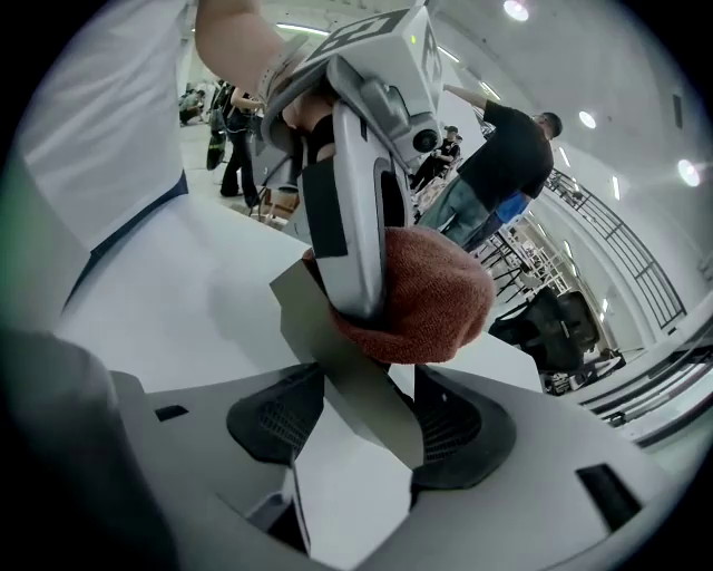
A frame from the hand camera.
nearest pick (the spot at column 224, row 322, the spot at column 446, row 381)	the spot at column 446, row 381
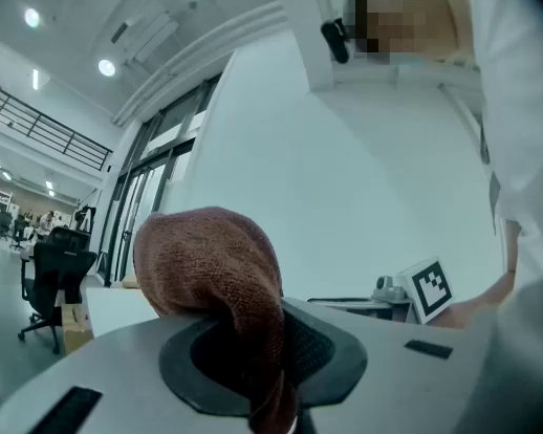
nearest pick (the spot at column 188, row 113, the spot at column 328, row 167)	the spot at column 328, row 167
